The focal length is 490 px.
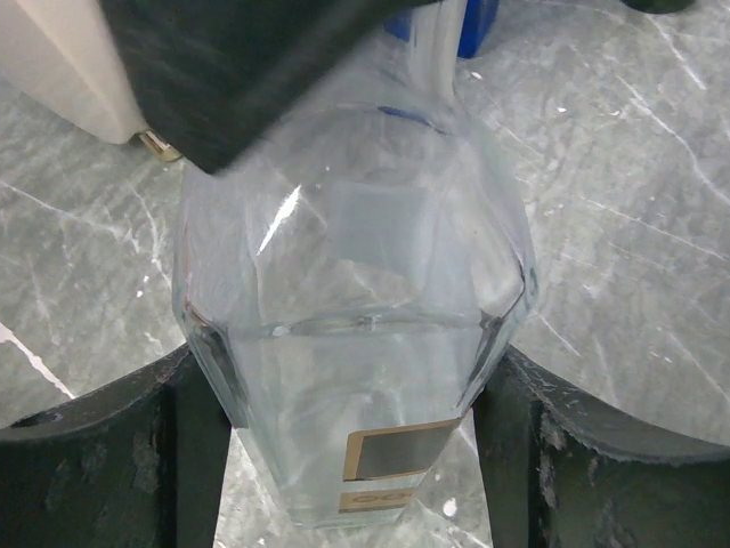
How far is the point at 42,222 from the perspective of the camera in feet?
1.162

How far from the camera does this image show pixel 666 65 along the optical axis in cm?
34.3

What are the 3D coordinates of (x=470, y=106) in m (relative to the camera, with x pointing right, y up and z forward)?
(0.076, 0.119, 0.349)

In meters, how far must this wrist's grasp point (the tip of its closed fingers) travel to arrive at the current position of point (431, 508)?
0.141

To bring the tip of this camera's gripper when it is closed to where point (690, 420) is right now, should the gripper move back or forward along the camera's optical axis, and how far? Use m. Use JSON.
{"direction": "forward", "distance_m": 0.095}

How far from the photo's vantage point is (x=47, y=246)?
1.133 feet

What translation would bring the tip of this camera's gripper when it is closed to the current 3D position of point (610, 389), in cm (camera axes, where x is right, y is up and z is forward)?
(13.2, -4.3, 10.6)

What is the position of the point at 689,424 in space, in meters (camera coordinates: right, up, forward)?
(0.166, -0.077, 0.243)

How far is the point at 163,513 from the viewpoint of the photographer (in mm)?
92

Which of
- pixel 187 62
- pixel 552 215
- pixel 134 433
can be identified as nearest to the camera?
pixel 187 62

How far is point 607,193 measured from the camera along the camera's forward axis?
0.305 m

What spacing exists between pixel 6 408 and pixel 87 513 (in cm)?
29.3

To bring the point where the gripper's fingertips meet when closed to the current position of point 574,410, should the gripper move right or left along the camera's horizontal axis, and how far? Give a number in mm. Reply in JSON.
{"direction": "right", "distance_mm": 38}

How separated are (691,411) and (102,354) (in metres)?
0.335

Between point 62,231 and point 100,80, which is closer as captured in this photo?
point 100,80

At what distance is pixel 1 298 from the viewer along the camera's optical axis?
331 mm

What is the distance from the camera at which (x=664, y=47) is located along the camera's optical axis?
350mm

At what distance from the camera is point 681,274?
0.907 feet

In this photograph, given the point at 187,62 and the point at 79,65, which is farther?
the point at 79,65

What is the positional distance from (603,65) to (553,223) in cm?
14.1

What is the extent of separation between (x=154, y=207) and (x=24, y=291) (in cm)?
10.0

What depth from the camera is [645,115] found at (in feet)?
1.071

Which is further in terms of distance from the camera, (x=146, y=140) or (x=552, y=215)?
(x=146, y=140)

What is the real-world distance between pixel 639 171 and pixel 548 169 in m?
0.057

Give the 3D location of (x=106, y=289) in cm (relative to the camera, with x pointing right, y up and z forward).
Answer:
(-16.8, -1.0, 32.4)

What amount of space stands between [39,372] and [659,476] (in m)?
0.343

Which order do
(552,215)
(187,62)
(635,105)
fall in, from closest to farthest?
(187,62), (552,215), (635,105)
